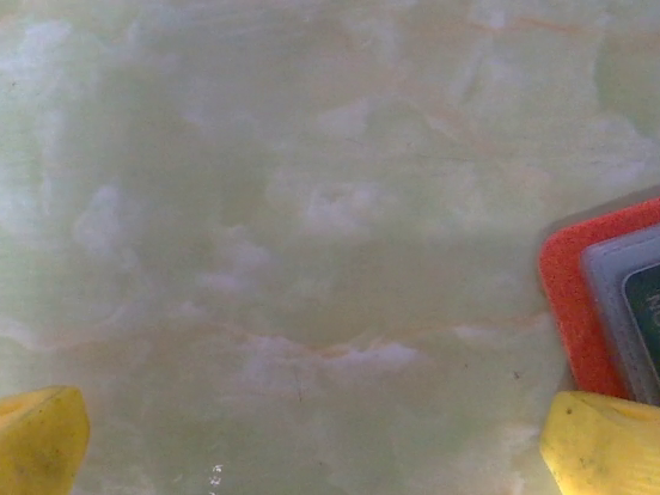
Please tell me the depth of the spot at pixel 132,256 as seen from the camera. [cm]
Roughly 9.8 cm.
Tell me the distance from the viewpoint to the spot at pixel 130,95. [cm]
Roughly 9.7 cm.
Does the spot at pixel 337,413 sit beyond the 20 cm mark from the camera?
No.
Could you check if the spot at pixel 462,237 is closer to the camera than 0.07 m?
No.
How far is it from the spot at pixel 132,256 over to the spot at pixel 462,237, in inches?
Roughly 2.7 in.
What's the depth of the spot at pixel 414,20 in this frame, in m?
Roughly 0.095 m.
